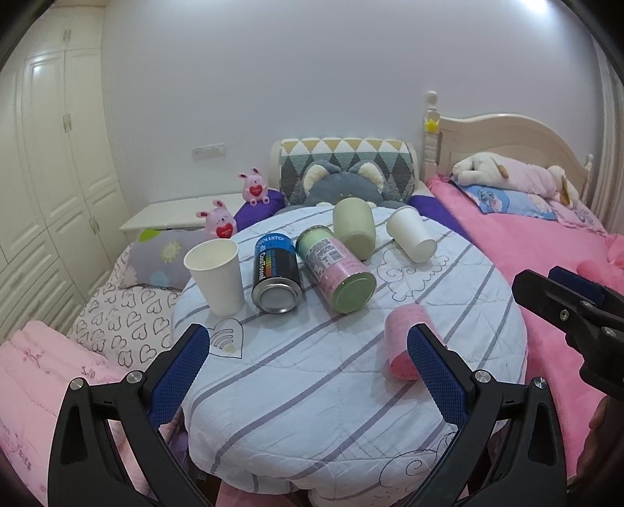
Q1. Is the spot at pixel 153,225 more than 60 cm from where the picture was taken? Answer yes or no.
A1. Yes.

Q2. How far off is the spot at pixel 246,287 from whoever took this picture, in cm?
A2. 35.8

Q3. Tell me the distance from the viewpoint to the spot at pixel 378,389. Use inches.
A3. 8.4

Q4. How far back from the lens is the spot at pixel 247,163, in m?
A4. 1.337

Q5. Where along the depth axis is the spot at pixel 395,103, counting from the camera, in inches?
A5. 40.4

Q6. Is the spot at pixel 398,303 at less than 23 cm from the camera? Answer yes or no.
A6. No.

